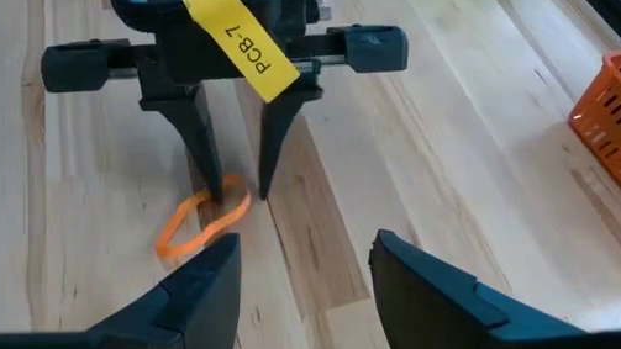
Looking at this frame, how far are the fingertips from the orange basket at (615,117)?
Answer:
28.3cm
